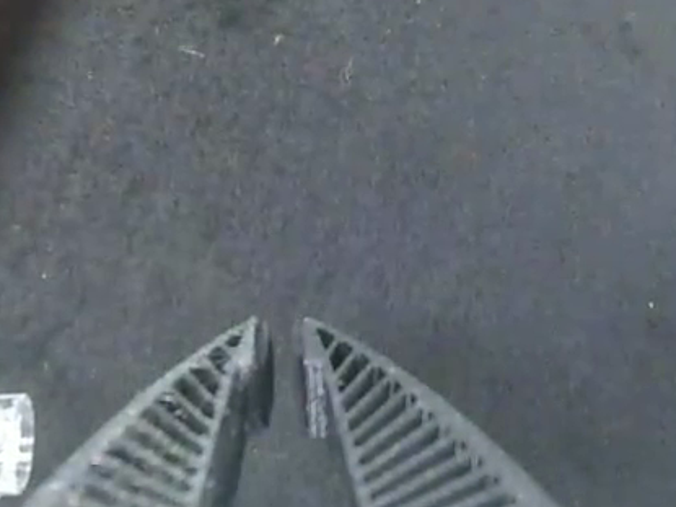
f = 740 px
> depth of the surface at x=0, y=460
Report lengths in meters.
0.135 m.
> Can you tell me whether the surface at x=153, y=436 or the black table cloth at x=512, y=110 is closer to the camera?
The surface at x=153, y=436.
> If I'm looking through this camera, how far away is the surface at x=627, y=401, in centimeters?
18.7 cm.
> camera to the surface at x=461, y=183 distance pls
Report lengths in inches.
7.9 in.
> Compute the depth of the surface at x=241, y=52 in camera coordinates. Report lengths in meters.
0.201 m.
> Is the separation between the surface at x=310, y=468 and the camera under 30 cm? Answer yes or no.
Yes.
